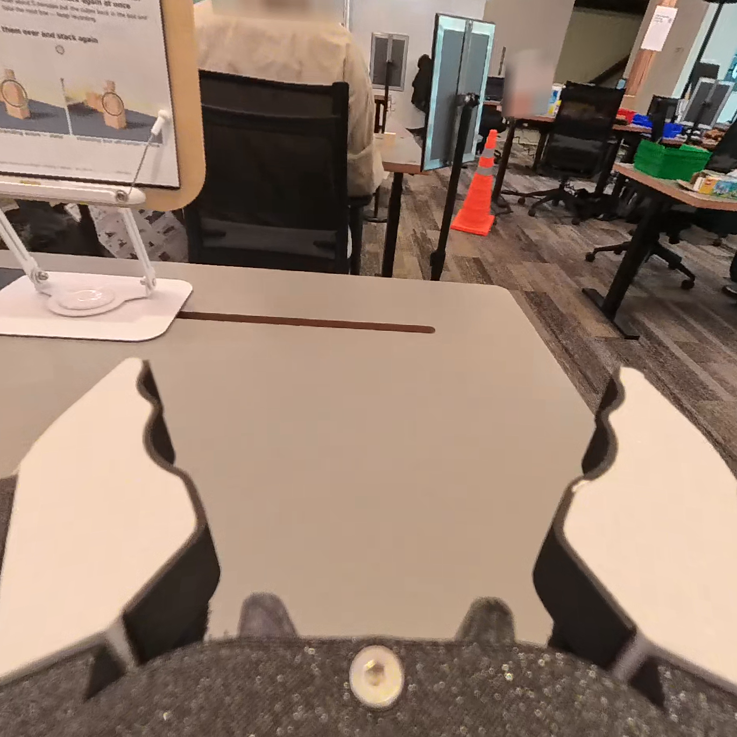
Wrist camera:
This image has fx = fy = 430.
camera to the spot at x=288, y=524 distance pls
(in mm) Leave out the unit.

331

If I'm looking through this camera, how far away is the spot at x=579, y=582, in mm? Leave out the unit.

63

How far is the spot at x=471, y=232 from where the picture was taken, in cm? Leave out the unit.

340.0

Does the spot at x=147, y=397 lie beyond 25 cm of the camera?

No

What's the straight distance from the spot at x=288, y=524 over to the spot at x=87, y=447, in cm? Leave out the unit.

26.6

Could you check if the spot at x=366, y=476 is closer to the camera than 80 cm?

Yes

